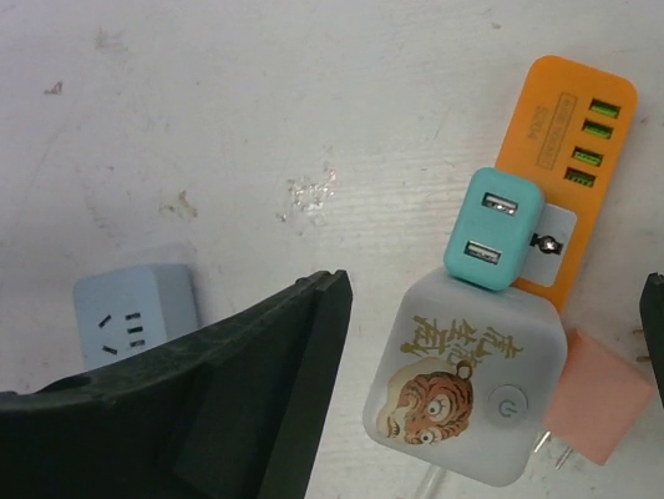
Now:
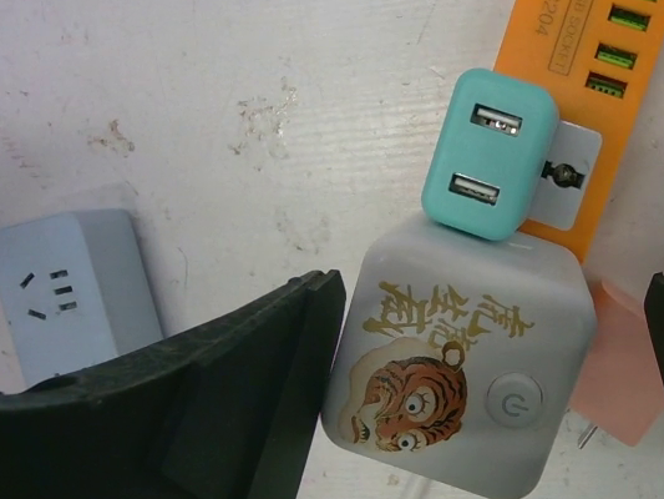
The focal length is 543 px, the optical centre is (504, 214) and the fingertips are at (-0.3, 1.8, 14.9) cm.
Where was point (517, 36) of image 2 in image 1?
[514, 139]
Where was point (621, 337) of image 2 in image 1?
[590, 371]
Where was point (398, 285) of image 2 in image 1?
[427, 318]
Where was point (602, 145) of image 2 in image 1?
[577, 222]
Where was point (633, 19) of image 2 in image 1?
[600, 130]
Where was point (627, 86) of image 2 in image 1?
[595, 178]
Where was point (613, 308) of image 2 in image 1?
[584, 348]
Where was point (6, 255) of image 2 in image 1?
[89, 299]
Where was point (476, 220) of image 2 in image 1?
[482, 275]
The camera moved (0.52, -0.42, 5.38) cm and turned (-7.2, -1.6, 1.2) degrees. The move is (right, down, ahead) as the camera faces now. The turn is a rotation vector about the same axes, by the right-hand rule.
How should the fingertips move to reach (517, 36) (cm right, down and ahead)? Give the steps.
Same point in image 1: (514, 139)
Lens distortion: small
With the camera's turn undone = (514, 139) rotated by (7.2, 1.6, -1.2) degrees = (527, 67)
Disparity in y = 67 − 36 = 31 px
Pixels from centre = 67 − 214 = -147 px
Depth = (focal length × move down − pixels from centre × move ahead) ÷ disparity = (543 × (-0.42) − (-147) × 5.38) ÷ 31 = (-228.06 − (-790.86)) ÷ 31 = 562.8 ÷ 31 = 18.2 cm
Right of the camera = (x − centre x) × depth ÷ focal length = (517 − 504) × 18.2 ÷ 543 = 0.4 cm
Down from the camera = (y − centre y) × depth ÷ focal length = (36 − 214) × 18.2 ÷ 543 = -6.0 cm
From the fingertips = (right, down, depth) − fingertips = (0.4, -6.0, 18.2) − (-0.3, 1.8, 14.9) = (0.7, -7.8, 3.3) cm
Between the fingers? no
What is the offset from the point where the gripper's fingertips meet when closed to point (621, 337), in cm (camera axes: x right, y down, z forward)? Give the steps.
Same point in image 1: (590, 371)
Lens distortion: small
With the camera's turn undone = (590, 371) rotated by (7.2, 1.6, -1.2) degrees = (606, 298)
Disparity in y = 298 − 337 = -39 px
Pixels from centre = 298 − 214 = 84 px
Depth = (focal length × move down − pixels from centre × move ahead) ÷ disparity = (543 × (-0.42) − 84 × 5.38) ÷ (-39) = (-228.06 − 451.92) ÷ (-39) = -679.98 ÷ (-39) = 17.4 cm
Right of the camera = (x − centre x) × depth ÷ focal length = (621 − 504) × 17.4 ÷ 543 = 3.7 cm
Down from the camera = (y − centre y) × depth ÷ focal length = (337 − 214) × 17.4 ÷ 543 = 3.9 cm
From the fingertips = (right, down, depth) − fingertips = (3.7, 3.9, 17.4) − (-0.3, 1.8, 14.9) = (4.0, 2.1, 2.5) cm
Between the fingers? no
